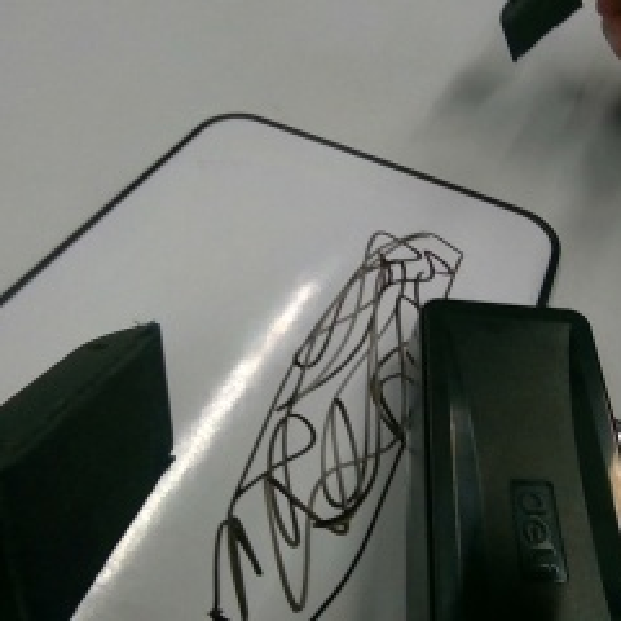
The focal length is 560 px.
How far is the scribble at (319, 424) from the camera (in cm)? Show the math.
Actual span: about 3.9 cm
Endpoints: (273, 405), (399, 459)
Apparent span = sqrt((399 - 273)^2 + (459 - 405)^2) = 137 px
Depth = focal length * actual span / apparent span = 560 * 3.9 / 137 = 15.9 cm
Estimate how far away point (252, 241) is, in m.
0.203
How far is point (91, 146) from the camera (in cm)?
23.3
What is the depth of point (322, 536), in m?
0.142
